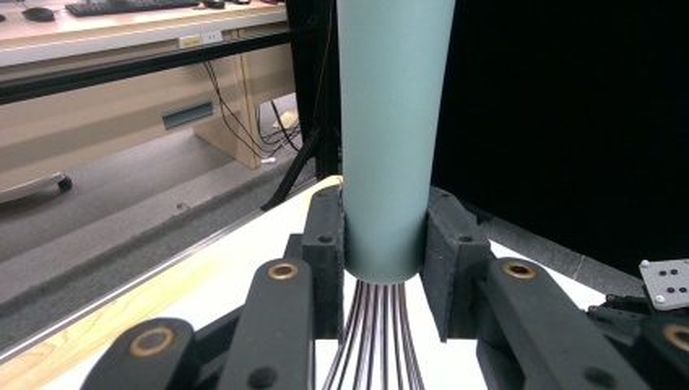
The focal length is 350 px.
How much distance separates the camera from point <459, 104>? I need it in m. It's about 1.024 metres away.
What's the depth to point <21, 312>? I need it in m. 1.174 metres.
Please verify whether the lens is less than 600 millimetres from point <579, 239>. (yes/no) No.
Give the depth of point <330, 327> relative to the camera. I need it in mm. Approximately 83 millimetres.
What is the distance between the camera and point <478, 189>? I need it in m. Roughly 1.125 metres.
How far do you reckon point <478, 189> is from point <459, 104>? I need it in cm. roughly 28.1 centimetres
